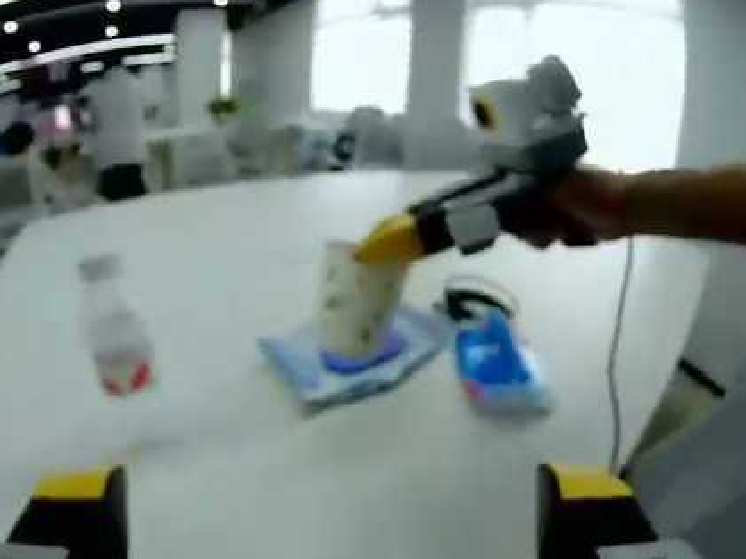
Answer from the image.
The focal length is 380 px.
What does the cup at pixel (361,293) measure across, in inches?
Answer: 2.2 in.
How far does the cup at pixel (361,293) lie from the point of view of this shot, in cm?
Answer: 25.9 cm.
